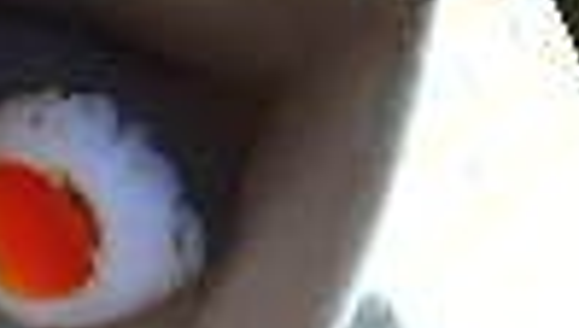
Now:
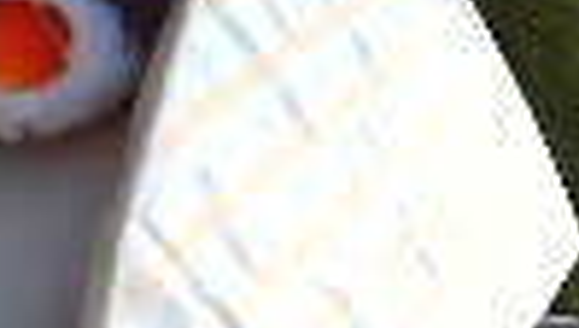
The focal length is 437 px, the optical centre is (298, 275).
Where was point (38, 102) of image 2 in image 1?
[63, 307]
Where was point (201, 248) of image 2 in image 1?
out of view
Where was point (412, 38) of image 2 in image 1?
[528, 152]
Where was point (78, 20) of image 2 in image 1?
[112, 211]
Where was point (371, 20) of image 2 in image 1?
[485, 133]
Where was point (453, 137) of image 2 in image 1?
[554, 269]
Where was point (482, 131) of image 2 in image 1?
out of view
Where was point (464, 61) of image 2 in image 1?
out of view
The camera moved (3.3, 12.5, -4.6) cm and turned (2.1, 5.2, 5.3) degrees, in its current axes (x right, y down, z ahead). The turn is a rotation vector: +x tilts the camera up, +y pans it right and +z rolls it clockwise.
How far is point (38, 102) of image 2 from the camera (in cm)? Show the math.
In image 1: (63, 307)
Lens distortion: too large to triangulate
Depth by eye ~ 20.9 cm
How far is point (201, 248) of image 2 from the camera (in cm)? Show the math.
In image 1: out of view, so can't triangulate
Depth by eye ~ 31.7 cm
